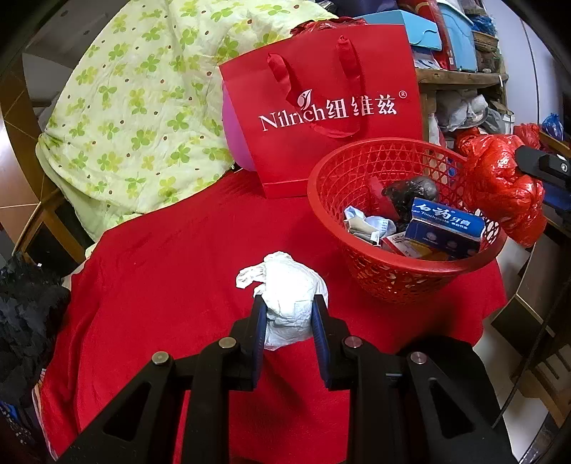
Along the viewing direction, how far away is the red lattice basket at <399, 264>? Somewhere near 14.4 cm.
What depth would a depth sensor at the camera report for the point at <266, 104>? Estimated at 35.3 cm.
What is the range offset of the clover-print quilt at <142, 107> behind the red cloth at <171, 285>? Looks like 28.4 cm.
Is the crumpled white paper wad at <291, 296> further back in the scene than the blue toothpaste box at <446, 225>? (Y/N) N
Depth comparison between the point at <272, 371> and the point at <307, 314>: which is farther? The point at <272, 371> is further.
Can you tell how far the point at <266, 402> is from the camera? Close to 21.3 cm.
